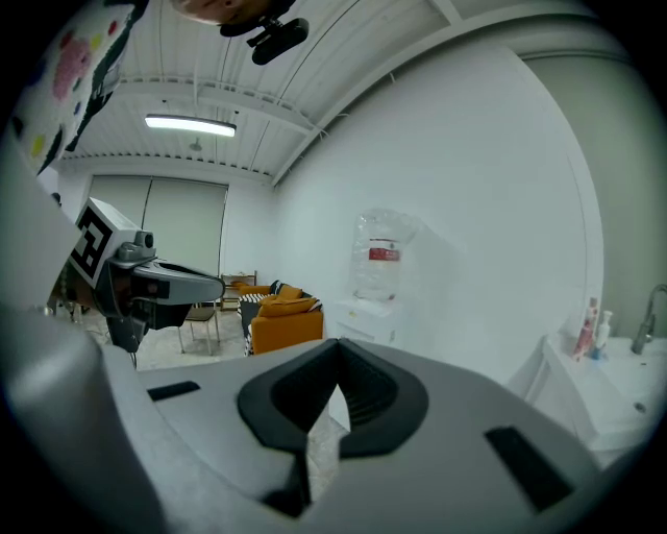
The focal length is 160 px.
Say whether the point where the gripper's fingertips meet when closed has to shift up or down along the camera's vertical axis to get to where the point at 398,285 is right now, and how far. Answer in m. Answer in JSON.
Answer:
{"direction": "down", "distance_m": 0.067}

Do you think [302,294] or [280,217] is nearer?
[302,294]

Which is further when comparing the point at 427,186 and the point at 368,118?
the point at 368,118

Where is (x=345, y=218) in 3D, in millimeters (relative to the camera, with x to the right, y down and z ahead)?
(32, -378, 1346)

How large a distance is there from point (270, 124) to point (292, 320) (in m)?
2.617

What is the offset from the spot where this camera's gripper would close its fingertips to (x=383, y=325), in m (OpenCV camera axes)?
(0.181, 0.219, 0.522)

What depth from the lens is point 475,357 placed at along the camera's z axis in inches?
20.93

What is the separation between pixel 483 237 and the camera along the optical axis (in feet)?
1.860

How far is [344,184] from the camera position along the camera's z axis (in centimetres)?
138.4

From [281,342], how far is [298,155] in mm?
2748

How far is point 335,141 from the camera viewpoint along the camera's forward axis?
1578mm

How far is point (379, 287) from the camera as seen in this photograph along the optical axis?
29.12 inches

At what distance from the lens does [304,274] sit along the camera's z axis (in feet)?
6.240

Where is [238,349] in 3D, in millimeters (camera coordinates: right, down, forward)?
(-1145, 975, 1425)

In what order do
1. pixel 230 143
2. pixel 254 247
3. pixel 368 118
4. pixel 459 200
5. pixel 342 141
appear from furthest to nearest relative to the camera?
pixel 254 247 → pixel 230 143 → pixel 342 141 → pixel 368 118 → pixel 459 200

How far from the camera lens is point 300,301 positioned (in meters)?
1.432

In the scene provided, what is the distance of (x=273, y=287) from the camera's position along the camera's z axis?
8.668ft

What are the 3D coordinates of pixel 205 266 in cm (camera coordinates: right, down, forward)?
(-269.0, 9.3, 255.2)

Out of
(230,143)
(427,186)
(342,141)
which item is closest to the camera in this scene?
(427,186)

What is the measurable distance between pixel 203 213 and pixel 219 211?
327 millimetres

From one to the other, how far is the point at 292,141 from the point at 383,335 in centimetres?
292.7

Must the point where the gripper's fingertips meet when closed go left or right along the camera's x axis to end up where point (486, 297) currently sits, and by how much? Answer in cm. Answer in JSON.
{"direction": "right", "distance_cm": 64.2}

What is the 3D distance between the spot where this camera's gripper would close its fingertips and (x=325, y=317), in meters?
1.486

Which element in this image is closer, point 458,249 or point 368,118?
point 458,249

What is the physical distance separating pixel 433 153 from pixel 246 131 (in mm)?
2660

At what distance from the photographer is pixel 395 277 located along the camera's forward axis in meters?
0.747

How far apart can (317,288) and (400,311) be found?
1.073m
